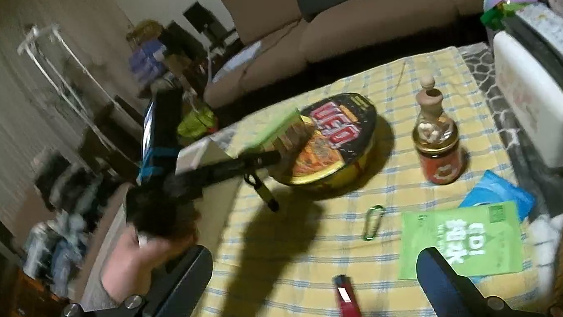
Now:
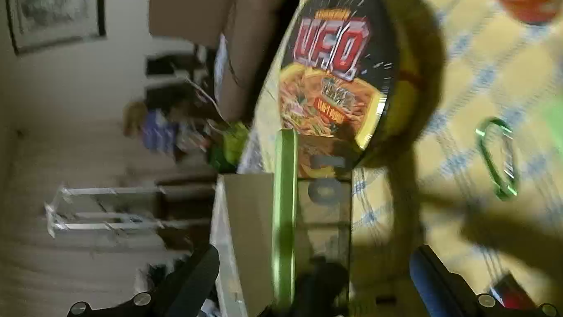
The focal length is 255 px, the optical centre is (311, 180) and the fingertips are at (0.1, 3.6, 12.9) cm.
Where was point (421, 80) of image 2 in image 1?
[362, 172]
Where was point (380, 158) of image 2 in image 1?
[314, 194]
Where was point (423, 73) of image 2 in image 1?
[365, 170]
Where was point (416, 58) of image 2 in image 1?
[367, 161]
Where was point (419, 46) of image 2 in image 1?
[373, 157]
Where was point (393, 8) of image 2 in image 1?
[379, 132]
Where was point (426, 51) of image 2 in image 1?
[374, 162]
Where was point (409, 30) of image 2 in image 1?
[374, 148]
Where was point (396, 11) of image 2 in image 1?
[379, 135]
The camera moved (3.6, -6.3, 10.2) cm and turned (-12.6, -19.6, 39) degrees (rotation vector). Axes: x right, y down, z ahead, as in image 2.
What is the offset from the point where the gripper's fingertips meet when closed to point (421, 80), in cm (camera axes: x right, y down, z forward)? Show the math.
In image 1: (362, 172)
Lens distortion: too large to triangulate
Estimated depth ≈ 12.7 cm
Right of the camera ≈ 6.2 cm
Down from the camera ≈ -5.7 cm
Offset = (right, down, depth) − fingertips = (6.2, -5.7, 12.7) − (0.1, 3.6, 12.9) = (6.1, -9.3, -0.2) cm
Between the fingers? no
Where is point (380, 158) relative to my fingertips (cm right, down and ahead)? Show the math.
In image 1: (314, 194)
Lens distortion: small
Corrected for the turn = (314, 194) rotated by (12.6, 19.6, -39) degrees = (389, 104)
Parallax in y = 104 − 158 = -54 px
Pixels from centre = 104 − 180 = -76 px
Depth = (focal length × move down − pixels from centre × move ahead) ÷ parallax = (255 × (-6.3) − (-76) × 10.2) ÷ (-54) = (-1606.5 − (-775.2)) ÷ (-54) = -831.3 ÷ (-54) = 15.4 cm
Right of the camera = (x − centre x) × depth ÷ focal length = (380 − 311) × 15.4 ÷ 255 = 4.2 cm
Down from the camera = (y − centre y) × depth ÷ focal length = (158 − 180) × 15.4 ÷ 255 = -1.3 cm
Offset = (right, down, depth) − fingertips = (4.2, -1.3, 15.4) − (0.1, 3.6, 12.9) = (4.1, -4.9, 2.5) cm
Between the fingers? no
